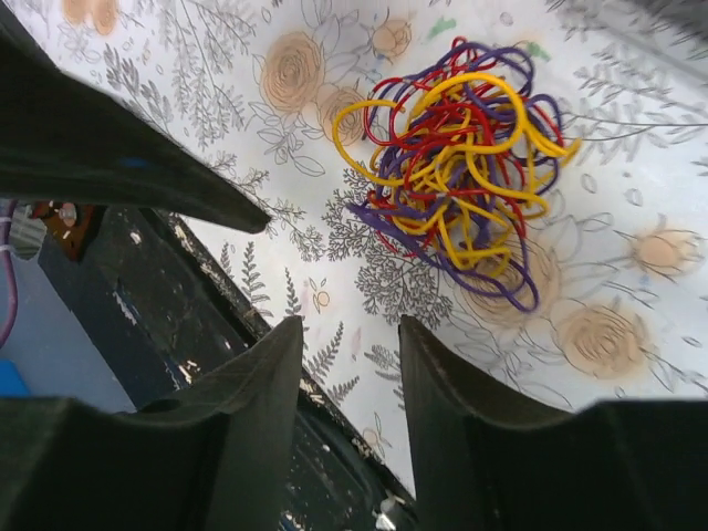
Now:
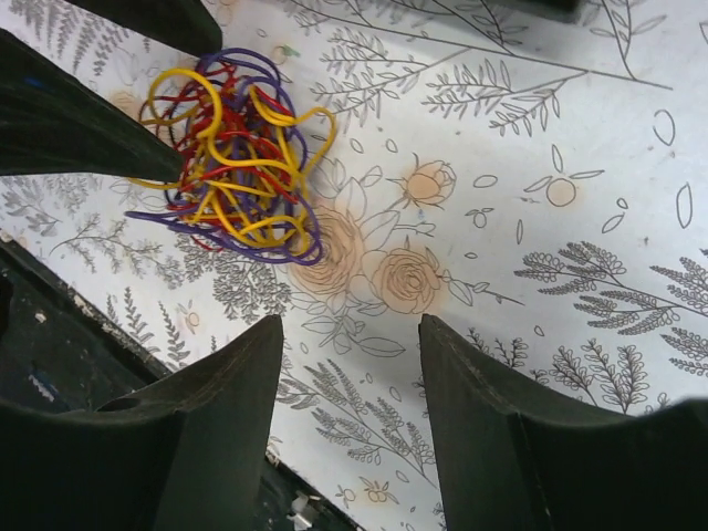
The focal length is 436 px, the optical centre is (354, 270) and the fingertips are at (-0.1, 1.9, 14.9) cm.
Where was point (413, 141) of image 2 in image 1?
[665, 200]
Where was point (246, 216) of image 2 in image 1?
[471, 241]
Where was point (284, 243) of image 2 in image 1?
[474, 266]
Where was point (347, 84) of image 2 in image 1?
[601, 112]
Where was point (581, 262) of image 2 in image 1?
out of view
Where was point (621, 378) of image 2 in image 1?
out of view
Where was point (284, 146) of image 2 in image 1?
[533, 174]
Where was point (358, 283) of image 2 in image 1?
[539, 326]
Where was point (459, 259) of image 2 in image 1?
[675, 340]
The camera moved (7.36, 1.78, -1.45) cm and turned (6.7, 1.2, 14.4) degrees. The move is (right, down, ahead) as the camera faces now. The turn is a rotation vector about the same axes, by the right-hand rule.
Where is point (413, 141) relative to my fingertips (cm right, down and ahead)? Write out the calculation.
Same point in image 1: (665, 200)
Lens distortion: small
With the camera's turn undone = (665, 200) rotated by (-6.7, -1.2, -14.4) degrees = (625, 181)
Shift in x = 625 - 413 = 212 px
Pixels from centre = 625 - 354 = 271 px
Depth = (focal length · move right - pixels from centre · move ahead) / shift = (436 · 7.36 - 271 · (-1.45)) / 212 = (3208.96 - (-392.95)) / 212 = 3601.91 / 212 = 17.0 cm
Right of the camera = (x - centre x) · depth / focal length = (413 - 354) · 17.0 / 436 = 2.3 cm
Down from the camera = (y - centre y) · depth / focal length = (141 - 270) · 17.0 / 436 = -5.0 cm
From the fingertips = (right, down, depth) - fingertips = (2.3, -5.0, 17.0) - (-0.1, 1.9, 14.9) = (2.4, -6.9, 2.1) cm
Between the fingers? no
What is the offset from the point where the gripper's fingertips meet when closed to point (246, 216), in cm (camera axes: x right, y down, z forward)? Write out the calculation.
Same point in image 1: (471, 241)
Lens distortion: small
With the camera's turn undone = (471, 241) rotated by (-6.7, -1.2, -14.4) degrees = (456, 265)
Shift in x = 456 - 246 = 210 px
Pixels from centre = 456 - 354 = 102 px
Depth = (focal length · move right - pixels from centre · move ahead) / shift = (436 · 7.36 - 102 · (-1.45)) / 210 = (3208.96 - (-147.9)) / 210 = 3356.86 / 210 = 16.0 cm
Right of the camera = (x - centre x) · depth / focal length = (246 - 354) · 16.0 / 436 = -4.0 cm
Down from the camera = (y - centre y) · depth / focal length = (216 - 270) · 16.0 / 436 = -2.0 cm
From the fingertips = (right, down, depth) - fingertips = (-4.0, -2.0, 16.0) - (-0.1, 1.9, 14.9) = (-3.9, -3.9, 1.1) cm
Between the fingers? no
